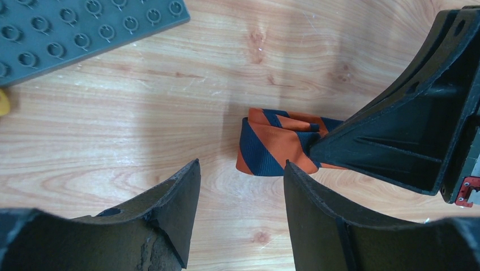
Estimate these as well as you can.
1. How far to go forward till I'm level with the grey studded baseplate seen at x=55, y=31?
~6.5 cm
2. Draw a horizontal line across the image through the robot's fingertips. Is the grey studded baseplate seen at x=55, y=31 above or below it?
above
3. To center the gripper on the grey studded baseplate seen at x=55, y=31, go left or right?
left
